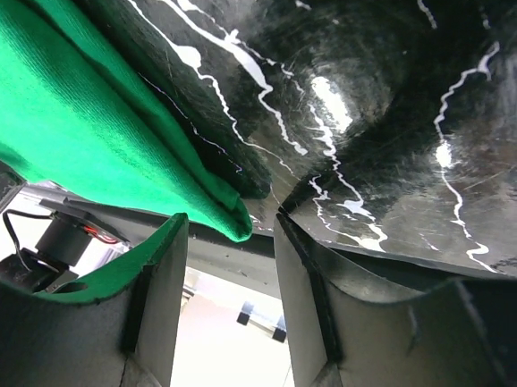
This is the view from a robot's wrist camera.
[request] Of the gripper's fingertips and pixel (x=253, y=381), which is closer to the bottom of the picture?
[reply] Pixel (x=253, y=381)
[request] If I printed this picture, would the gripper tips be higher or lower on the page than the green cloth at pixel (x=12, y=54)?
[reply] Lower
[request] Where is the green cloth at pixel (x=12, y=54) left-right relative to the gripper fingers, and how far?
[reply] Left by 2.2 in
